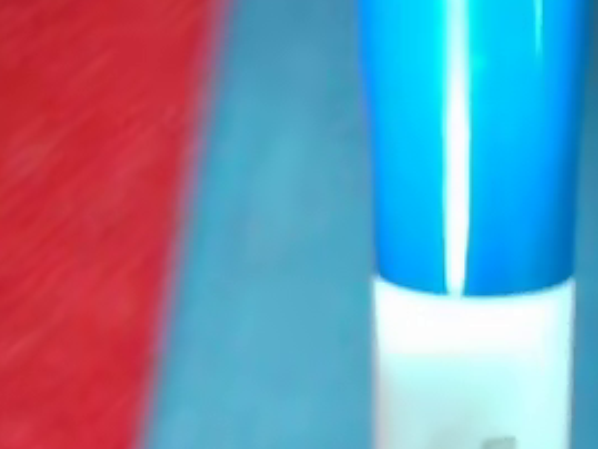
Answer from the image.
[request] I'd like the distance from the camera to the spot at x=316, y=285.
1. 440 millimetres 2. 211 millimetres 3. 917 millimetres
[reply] 2
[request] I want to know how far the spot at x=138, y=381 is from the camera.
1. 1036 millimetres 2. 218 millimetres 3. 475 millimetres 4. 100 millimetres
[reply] 2
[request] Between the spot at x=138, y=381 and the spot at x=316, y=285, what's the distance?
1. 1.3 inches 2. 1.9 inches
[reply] 1
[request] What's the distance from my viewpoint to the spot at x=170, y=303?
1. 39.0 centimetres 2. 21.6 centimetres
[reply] 2
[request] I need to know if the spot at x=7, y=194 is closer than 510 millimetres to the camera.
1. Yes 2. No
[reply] 1
